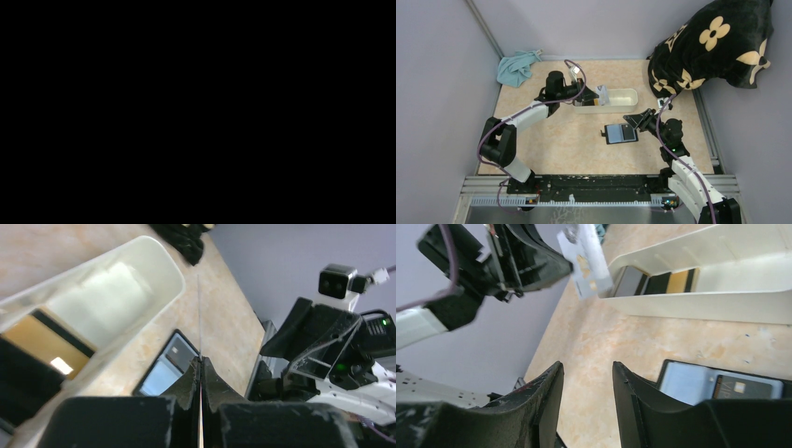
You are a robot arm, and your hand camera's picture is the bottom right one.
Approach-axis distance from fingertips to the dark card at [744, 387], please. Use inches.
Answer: 0.7 in
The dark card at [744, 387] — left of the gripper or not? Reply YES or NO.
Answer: NO
